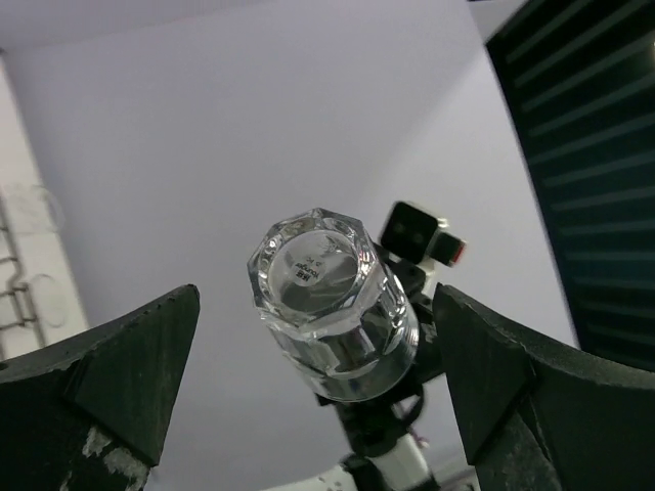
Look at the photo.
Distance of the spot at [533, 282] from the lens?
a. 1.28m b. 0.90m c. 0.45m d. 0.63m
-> b. 0.90m
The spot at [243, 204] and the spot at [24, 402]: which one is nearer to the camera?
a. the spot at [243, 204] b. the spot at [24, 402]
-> b. the spot at [24, 402]
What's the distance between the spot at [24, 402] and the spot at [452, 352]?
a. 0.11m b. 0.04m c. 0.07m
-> a. 0.11m
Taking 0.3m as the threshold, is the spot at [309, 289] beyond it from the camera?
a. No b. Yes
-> a. No
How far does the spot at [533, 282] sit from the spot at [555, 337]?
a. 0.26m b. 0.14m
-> b. 0.14m
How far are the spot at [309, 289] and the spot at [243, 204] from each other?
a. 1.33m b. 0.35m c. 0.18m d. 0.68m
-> d. 0.68m
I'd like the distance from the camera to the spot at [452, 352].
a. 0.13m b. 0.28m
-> a. 0.13m
